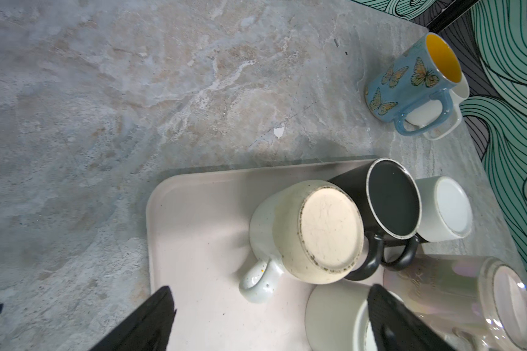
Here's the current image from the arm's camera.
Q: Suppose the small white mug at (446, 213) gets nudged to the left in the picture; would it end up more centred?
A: yes
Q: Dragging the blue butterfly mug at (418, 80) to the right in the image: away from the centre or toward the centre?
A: away from the centre
